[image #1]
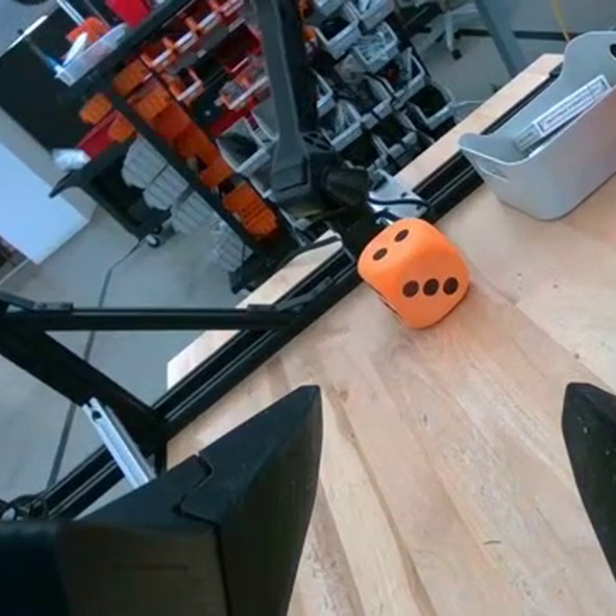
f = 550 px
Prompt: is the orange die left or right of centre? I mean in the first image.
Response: Right.

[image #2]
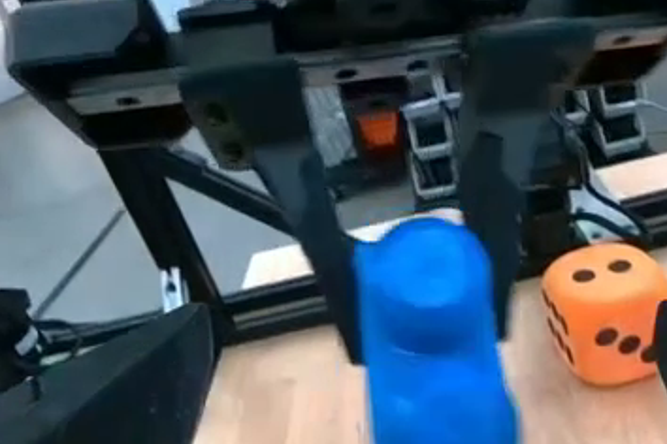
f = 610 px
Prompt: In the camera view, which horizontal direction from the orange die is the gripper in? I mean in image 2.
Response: Left.

